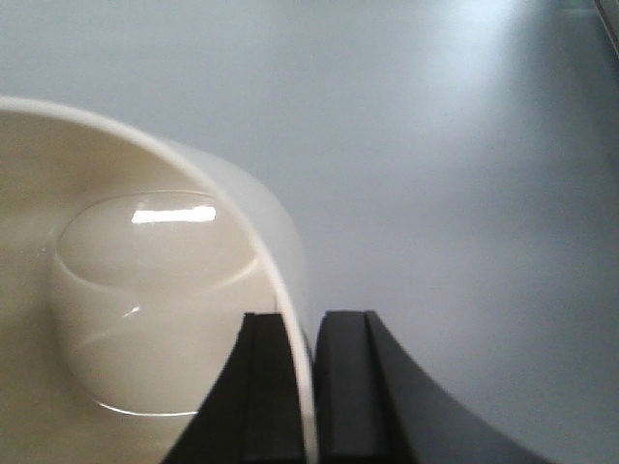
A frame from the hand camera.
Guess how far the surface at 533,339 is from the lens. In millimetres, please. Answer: 1108 mm or so.
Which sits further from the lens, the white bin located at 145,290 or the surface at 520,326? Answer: The surface at 520,326.
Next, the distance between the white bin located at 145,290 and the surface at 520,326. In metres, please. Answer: I get 1.124 m.
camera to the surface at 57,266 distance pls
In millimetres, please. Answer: That's 166 mm.
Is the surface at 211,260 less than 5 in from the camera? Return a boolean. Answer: false
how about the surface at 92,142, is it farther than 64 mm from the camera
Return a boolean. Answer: true
